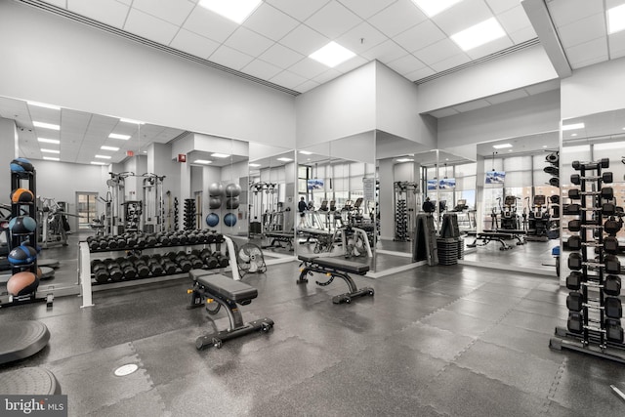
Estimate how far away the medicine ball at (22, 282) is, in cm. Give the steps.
Edge pixels: (6, 284), (38, 284)
Real span ~ 35.6 cm
Span in pixels = 38 - 6 = 32 px
Focal length ~ 290 px
Distance = focal length * real span / span in pixels = 290 * 35.6 / 32 = 322.6 cm
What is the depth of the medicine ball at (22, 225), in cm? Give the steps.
Edge pixels: (8, 224), (36, 224)
Real span ~ 32.2 cm
Span in pixels = 36 - 8 = 28 px
Distance = focal length * real span / span in pixels = 290 * 32.2 / 28 = 333.5 cm
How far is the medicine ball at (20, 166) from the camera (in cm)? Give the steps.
Edge pixels: (9, 166), (33, 166)
Real span ~ 27.6 cm
Span in pixels = 33 - 9 = 24 px
Distance = focal length * real span / span in pixels = 290 * 27.6 / 24 = 333.5 cm
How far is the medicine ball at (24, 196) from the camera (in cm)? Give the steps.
Edge pixels: (11, 196), (34, 196)
Real span ~ 26.2 cm
Span in pixels = 34 - 11 = 23 px
Distance = focal length * real span / span in pixels = 290 * 26.2 / 23 = 330.3 cm
